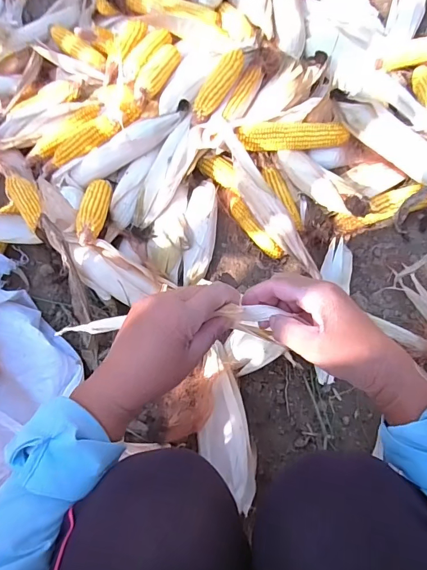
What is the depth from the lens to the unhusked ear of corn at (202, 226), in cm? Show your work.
Edge pixels: (202, 181), (198, 282)
Physical size across the view ≈ 18.5 cm
Size in pixels = √((202 − 198)² + (282 − 181)²) = 101 px
Focal length ≈ 400 px
Distance = focal length × physical size / size in pixels = 400 × 18.5 / 101 = 73.3 cm
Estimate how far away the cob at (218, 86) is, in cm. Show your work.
Edge pixels: (242, 51), (193, 120)
Physical size across the view ≈ 15.4 cm
Size in pixels = √((242 − 193)² + (120 − 51)²) = 85 px
Distance = focal length × physical size / size in pixels = 400 × 15.4 / 85 = 72.5 cm
